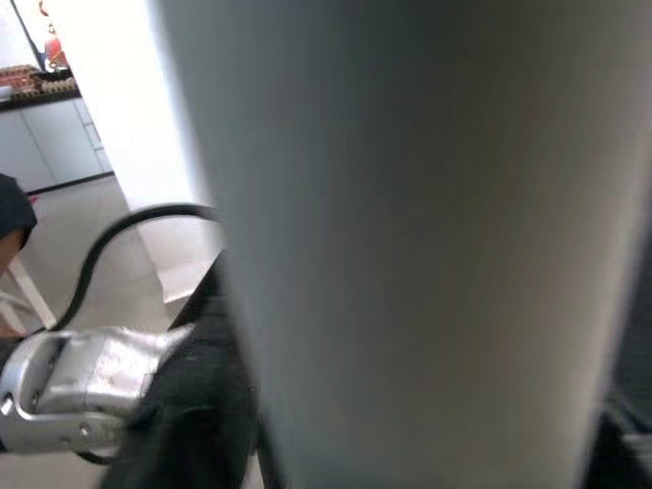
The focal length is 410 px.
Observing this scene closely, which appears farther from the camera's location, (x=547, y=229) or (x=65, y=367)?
(x=65, y=367)

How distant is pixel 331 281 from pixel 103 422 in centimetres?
19.4

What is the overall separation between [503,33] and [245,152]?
3.1 centimetres

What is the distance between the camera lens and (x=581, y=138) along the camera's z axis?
0.04 meters

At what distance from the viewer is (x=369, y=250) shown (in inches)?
2.00

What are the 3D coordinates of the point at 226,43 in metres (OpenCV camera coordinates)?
(-0.012, -0.023, 0.047)

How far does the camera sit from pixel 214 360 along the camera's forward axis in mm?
68

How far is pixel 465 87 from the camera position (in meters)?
0.04

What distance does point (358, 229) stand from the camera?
50 millimetres

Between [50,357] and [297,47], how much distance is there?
0.23 m

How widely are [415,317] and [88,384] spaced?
0.20 m

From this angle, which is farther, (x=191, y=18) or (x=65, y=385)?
(x=65, y=385)

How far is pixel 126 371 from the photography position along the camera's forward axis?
20.5 centimetres

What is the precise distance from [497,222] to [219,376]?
4.8 centimetres

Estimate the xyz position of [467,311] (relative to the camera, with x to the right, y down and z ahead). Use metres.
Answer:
(0.018, 0.009, 0.053)

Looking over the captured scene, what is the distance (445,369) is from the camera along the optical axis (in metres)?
0.06

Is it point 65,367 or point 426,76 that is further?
point 65,367

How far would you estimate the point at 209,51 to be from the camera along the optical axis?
4.9cm

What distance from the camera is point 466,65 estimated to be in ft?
0.14

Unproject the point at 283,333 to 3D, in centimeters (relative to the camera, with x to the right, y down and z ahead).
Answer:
(-0.6, 1.3, 6.0)
